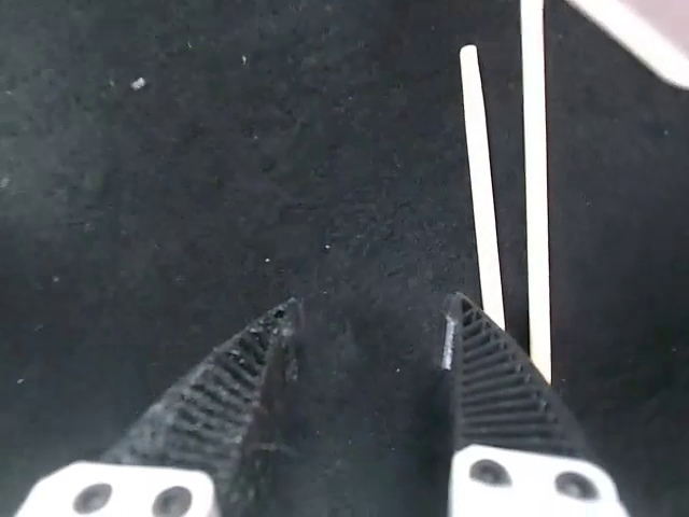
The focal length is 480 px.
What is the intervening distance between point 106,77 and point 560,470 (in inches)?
5.91

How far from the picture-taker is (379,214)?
5.67 inches

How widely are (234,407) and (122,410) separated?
7.0 cm

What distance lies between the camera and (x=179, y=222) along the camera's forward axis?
0.143 meters

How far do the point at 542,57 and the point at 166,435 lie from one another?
0.455 ft

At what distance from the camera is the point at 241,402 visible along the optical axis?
95 mm

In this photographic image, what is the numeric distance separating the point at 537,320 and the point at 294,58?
106 millimetres

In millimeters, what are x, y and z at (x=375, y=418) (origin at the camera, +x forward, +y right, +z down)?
(145, 6, 48)

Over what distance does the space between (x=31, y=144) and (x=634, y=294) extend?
183 mm

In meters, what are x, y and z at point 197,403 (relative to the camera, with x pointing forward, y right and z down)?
(0.093, -0.030, 0.028)

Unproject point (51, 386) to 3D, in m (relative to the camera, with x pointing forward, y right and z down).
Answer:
(0.143, -0.090, 0.038)

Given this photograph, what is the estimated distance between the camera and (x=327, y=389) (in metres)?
0.145

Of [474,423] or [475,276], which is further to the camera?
[475,276]

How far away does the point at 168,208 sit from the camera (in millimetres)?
143

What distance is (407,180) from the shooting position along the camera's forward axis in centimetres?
14.4

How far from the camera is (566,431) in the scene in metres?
0.086

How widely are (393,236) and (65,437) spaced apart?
0.114 meters

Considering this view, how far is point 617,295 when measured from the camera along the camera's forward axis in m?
0.146

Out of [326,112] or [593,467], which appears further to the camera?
[326,112]

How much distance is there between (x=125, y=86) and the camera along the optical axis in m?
0.141
